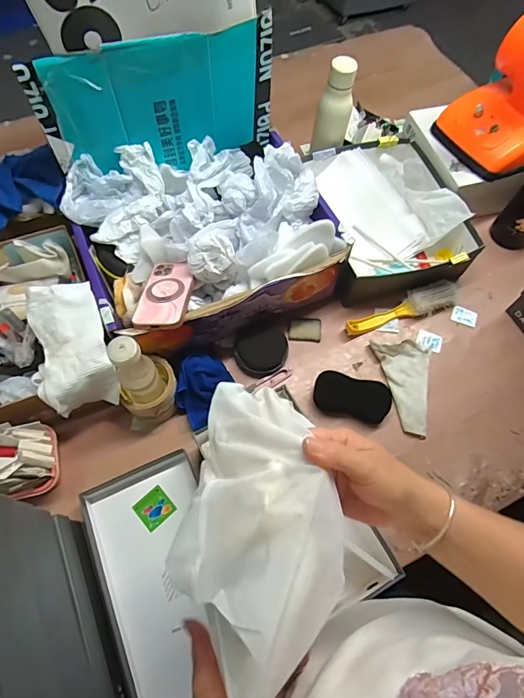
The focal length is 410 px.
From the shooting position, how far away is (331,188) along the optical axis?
0.842 metres

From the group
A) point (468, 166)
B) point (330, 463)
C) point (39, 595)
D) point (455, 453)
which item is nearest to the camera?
point (330, 463)

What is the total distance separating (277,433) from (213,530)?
0.300 feet

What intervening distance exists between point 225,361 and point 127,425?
196 millimetres

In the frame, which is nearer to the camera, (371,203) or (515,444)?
(515,444)

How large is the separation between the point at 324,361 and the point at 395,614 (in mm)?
408

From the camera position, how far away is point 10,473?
0.552 metres

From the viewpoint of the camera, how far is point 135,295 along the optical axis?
65.7 cm

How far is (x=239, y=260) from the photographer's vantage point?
0.626 metres

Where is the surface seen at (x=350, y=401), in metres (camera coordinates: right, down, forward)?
(0.150, 0.089, 0.697)

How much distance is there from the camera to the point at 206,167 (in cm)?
65.6

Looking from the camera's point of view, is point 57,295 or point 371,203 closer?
point 57,295

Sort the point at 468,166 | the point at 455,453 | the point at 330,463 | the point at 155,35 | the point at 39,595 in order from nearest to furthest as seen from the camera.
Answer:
the point at 330,463, the point at 39,595, the point at 155,35, the point at 455,453, the point at 468,166

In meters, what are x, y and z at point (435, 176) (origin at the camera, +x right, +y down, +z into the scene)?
(0.341, -0.340, 0.811)

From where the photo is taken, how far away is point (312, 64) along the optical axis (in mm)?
1091

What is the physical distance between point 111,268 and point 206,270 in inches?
6.06

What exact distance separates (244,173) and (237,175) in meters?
0.014

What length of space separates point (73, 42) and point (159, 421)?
0.537m

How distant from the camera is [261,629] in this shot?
0.938ft

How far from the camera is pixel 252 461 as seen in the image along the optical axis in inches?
13.67

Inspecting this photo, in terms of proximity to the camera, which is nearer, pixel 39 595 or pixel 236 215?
pixel 39 595

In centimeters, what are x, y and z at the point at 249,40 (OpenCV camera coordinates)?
(-1.8, -45.0, 60.0)

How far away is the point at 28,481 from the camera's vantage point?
0.566 m
